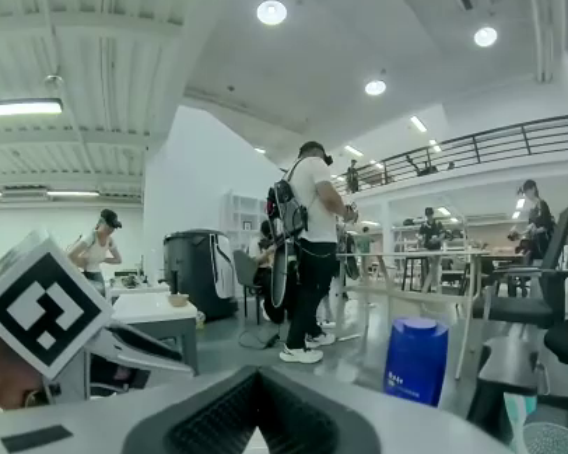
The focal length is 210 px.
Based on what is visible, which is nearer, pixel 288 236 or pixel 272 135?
pixel 288 236

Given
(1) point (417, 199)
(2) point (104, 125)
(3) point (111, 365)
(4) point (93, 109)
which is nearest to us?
(3) point (111, 365)

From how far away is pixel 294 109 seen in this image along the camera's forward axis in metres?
6.062

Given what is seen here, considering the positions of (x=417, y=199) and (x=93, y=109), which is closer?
(x=93, y=109)

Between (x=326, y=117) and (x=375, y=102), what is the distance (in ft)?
5.006

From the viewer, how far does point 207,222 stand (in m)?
3.188

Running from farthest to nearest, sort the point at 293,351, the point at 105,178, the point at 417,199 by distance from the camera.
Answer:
1. the point at 417,199
2. the point at 105,178
3. the point at 293,351

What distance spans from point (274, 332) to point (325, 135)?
7065 millimetres

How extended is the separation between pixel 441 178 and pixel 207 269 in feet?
17.376

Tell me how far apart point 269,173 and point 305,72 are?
2.849m

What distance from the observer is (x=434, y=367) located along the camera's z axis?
125mm

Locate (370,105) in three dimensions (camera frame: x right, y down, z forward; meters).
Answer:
(2.498, -3.526, 5.667)

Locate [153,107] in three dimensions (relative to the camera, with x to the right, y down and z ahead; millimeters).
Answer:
(-1439, -1414, 2027)

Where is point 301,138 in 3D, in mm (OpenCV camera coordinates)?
(659, -3235, 7547)

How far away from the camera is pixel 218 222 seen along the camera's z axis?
10.989 feet

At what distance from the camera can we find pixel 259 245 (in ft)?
7.269

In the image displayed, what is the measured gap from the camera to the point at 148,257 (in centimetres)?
209.6

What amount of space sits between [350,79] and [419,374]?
20.797ft

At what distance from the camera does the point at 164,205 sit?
2363 mm

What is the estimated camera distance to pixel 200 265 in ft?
6.767

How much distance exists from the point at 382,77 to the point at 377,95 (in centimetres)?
64.4

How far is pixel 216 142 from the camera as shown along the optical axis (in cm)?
345.4

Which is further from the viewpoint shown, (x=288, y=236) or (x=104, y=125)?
(x=104, y=125)
